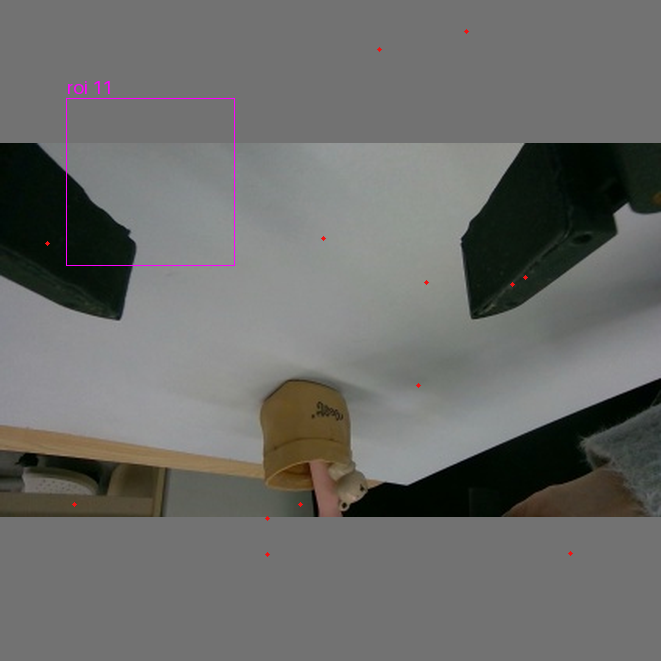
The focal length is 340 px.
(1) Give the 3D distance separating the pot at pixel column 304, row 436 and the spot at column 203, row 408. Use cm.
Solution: about 11.0 cm
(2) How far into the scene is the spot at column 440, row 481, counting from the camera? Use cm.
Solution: about 105.0 cm
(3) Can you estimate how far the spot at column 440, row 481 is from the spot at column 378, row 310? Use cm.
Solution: about 97.7 cm
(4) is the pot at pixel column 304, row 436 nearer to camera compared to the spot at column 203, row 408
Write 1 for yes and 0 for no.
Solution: 1
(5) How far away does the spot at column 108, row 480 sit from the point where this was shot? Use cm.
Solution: about 171.1 cm
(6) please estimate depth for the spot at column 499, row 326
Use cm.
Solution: about 30.7 cm
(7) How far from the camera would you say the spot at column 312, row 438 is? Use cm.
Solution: about 27.5 cm
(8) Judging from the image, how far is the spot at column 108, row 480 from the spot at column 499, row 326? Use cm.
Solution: about 205.3 cm
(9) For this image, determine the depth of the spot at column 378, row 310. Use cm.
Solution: about 25.9 cm
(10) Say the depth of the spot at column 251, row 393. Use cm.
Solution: about 31.4 cm
